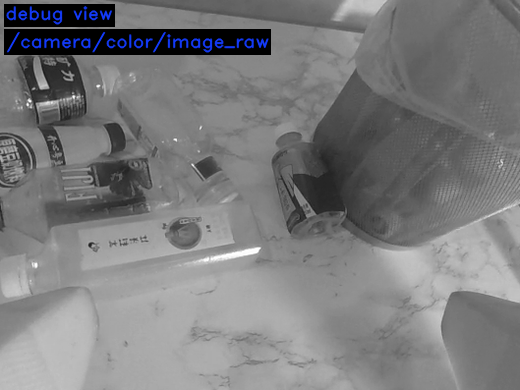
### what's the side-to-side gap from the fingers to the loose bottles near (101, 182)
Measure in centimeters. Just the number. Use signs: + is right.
-14.4

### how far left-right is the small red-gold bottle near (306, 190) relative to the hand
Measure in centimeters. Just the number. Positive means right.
3.5

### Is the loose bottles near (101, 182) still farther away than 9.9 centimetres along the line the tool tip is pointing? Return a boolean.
True

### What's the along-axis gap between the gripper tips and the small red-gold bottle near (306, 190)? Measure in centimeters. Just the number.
27.8

